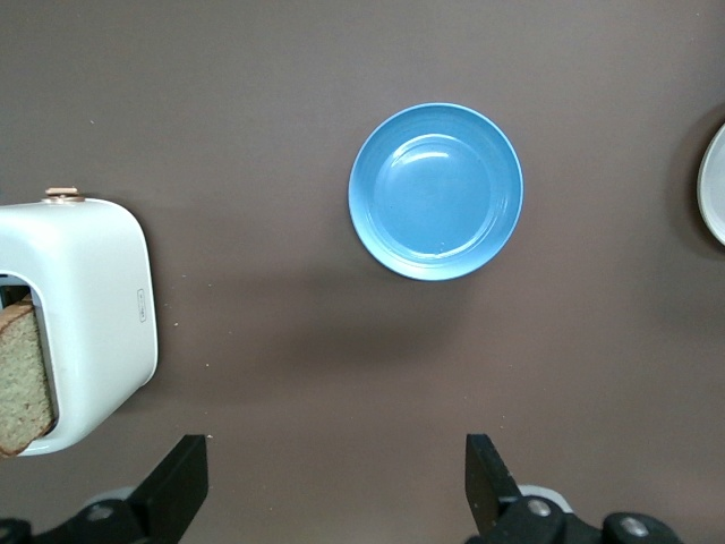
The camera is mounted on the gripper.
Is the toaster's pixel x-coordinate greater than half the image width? no
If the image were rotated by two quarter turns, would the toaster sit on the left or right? right
